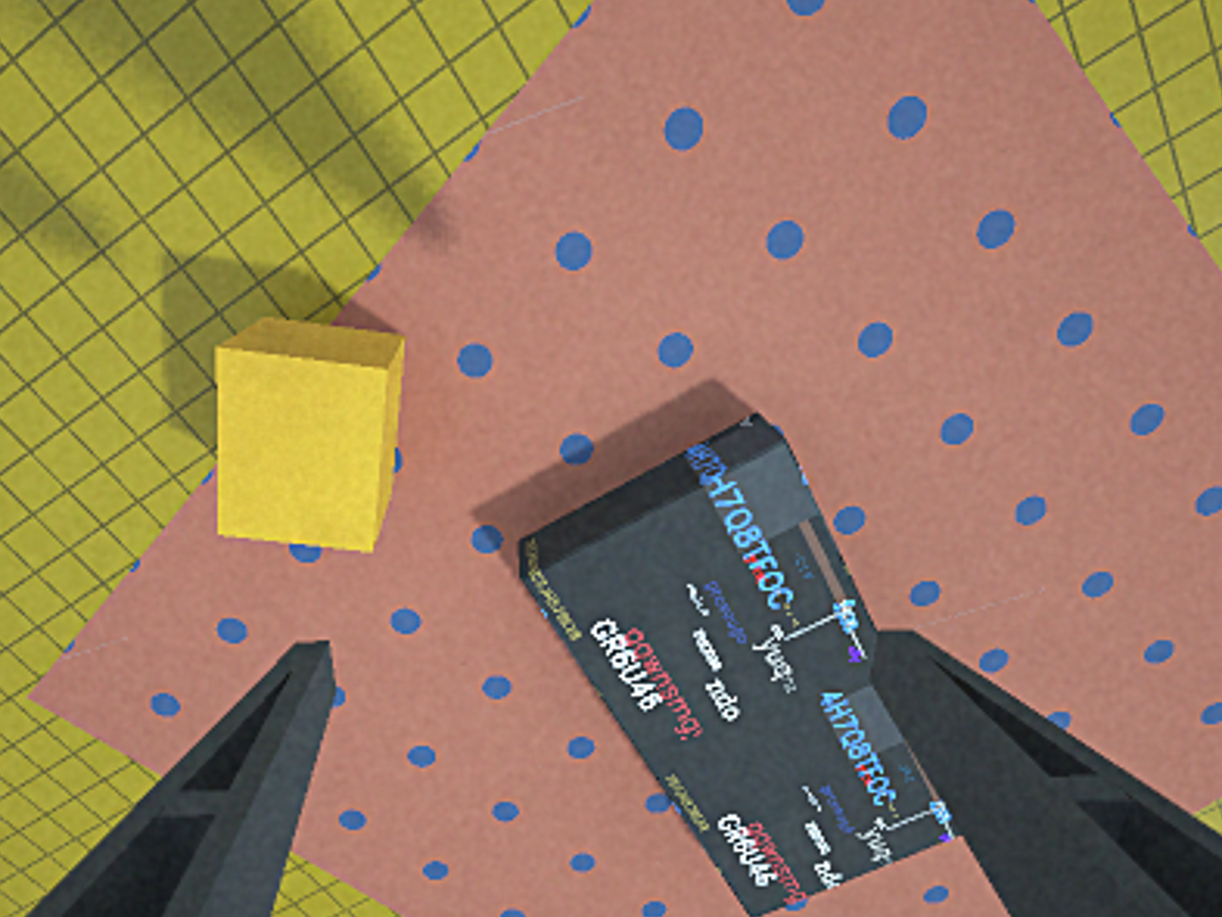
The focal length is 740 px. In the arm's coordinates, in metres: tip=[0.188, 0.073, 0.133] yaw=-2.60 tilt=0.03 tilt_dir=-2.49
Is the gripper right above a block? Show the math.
Block: at (306, 433)
Where the gripper would land: (548, 422)
Offset right in the image ~ -0.053 m
Offset up in the image ~ 0.011 m
Image right, in the arm's axes = (cos(yaw), sin(yaw)) = (cos(-2.60), sin(-2.60)) = (-0.857, -0.516)
Image up, in the arm's axes = (-sin(yaw), cos(yaw)) = (0.516, -0.857)
Move = offset right * image right + offset up * image up = -0.053 * (-0.857, -0.516) + 0.011 * (0.516, -0.857) = (0.051, 0.018) m
Target = tip + move = (0.188, 0.073) + (0.051, 0.018) = (0.239, 0.091) m
Length of the move = sqrt(0.051**2 + 0.018**2) = 0.054 m
Lined up (within 0.02 m)? 0.054 >= 0.02, so no
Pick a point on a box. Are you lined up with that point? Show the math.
Box: at (738, 666)
Where the gripper would land: (548, 422)
Offset right in the image ~ 0.049 m
Offset up in the image ~ -0.062 m
Image right, in the arm's axes = (cos(yaw), sin(yaw)) = (cos(-2.60), sin(-2.60)) = (-0.857, -0.516)
Image up, in the arm's axes = (-sin(yaw), cos(yaw)) = (0.516, -0.857)
Move = offset right * image right + offset up * image up = 0.049 * (-0.857, -0.516) + (-0.062) * (0.516, -0.857) = (-0.074, 0.028) m
Target = tip + move = (0.188, 0.073) + (-0.074, 0.028) = (0.114, 0.101) m
Length of the move = sqrt((-0.074)**2 + 0.028**2) = 0.079 m
Lined up (within 0.02 m)? 0.079 >= 0.02, so no
